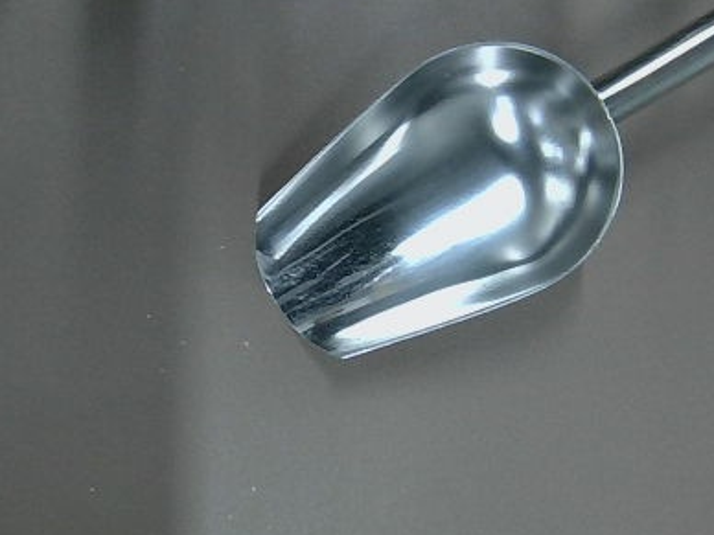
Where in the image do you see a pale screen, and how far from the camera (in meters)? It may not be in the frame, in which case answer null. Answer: null
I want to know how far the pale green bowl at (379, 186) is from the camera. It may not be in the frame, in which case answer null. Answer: null
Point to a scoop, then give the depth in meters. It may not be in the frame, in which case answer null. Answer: (448, 199), 0.340 m
